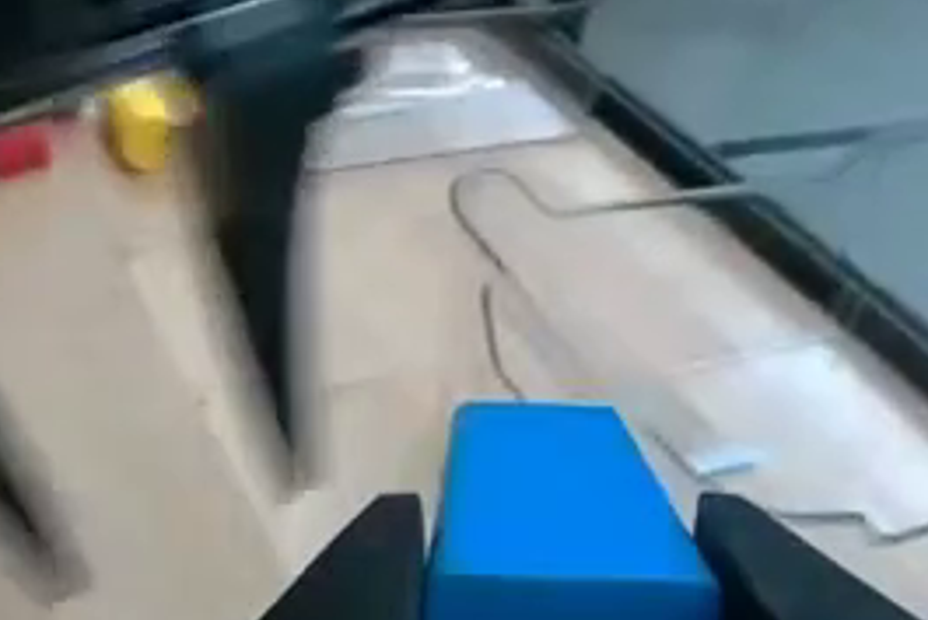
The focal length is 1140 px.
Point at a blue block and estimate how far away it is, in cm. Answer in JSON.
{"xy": [572, 586], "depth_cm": 8.6}
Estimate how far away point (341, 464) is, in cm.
40.7
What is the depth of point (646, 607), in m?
0.086
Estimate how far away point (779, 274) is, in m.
0.564
